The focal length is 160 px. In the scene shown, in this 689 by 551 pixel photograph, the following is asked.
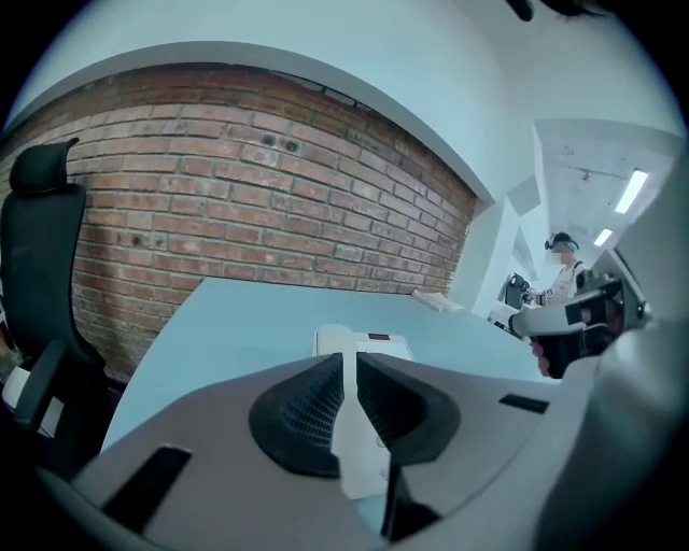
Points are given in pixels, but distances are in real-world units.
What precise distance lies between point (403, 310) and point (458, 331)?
22.4 centimetres

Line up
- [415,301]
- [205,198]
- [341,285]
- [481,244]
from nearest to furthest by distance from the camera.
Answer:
[205,198], [341,285], [415,301], [481,244]

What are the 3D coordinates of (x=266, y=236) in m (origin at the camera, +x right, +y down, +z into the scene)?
(-0.248, -0.118, 0.465)

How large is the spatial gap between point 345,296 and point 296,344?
1.002ft

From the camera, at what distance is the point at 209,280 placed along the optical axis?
409mm

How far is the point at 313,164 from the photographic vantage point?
449 millimetres

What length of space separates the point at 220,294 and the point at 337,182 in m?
0.489

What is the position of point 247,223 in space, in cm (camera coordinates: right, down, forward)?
(-29.7, -15.3, 43.0)

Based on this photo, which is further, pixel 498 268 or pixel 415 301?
pixel 498 268

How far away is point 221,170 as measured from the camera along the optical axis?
34.9 cm

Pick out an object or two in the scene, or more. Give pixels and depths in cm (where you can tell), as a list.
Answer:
- phone (364,342): 23.9 cm
- person (565,271)

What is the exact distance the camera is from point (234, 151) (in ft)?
1.128

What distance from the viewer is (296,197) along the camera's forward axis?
0.465 meters

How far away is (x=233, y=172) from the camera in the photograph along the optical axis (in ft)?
1.199

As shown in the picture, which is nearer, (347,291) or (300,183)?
(300,183)

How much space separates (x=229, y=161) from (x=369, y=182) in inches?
18.07

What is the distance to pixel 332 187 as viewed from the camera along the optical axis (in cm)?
49.8

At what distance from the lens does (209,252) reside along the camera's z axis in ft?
1.328
